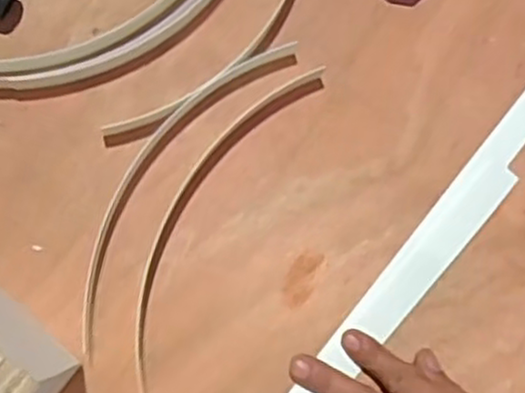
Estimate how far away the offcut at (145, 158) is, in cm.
50.8
